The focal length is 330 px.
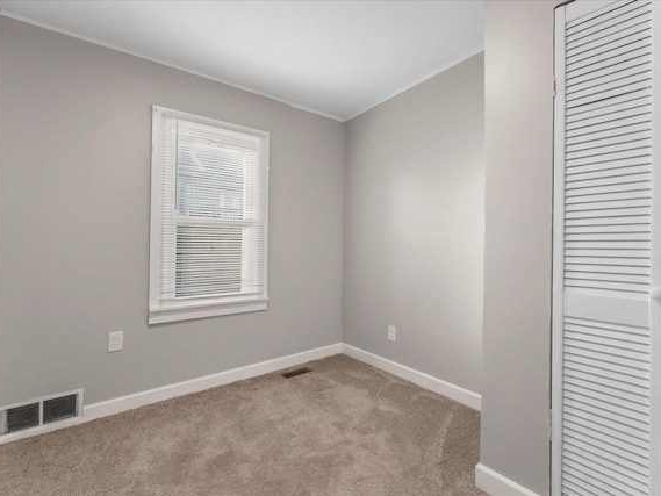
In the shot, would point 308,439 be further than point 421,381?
No

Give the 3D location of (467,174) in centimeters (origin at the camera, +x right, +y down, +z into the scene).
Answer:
(98, -52, 235)

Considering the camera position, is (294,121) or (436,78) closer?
(436,78)

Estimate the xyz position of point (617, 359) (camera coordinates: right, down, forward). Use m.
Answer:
(1.01, 0.39, 1.15)

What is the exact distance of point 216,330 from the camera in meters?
2.69

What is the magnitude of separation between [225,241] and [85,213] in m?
0.95

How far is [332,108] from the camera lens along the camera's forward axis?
3.23 meters

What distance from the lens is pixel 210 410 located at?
7.51 ft

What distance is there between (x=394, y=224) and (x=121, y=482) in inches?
95.7

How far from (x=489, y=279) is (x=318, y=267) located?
197 centimetres

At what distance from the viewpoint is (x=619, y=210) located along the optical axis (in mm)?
1147

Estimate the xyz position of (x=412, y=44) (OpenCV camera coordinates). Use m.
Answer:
(0.55, -1.35, 2.21)

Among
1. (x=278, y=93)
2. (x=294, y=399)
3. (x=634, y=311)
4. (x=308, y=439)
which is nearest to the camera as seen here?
(x=634, y=311)

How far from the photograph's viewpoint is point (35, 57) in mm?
2028

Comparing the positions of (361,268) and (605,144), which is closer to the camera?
(605,144)

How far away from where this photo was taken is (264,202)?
2.92 meters

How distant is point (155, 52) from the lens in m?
2.35

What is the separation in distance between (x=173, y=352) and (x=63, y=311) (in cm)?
74

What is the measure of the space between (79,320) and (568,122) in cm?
282

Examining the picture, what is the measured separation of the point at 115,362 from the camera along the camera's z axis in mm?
2281

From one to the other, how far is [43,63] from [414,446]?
123 inches

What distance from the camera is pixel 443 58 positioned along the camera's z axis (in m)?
2.37

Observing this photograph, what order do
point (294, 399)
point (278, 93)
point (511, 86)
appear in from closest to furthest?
point (511, 86)
point (294, 399)
point (278, 93)
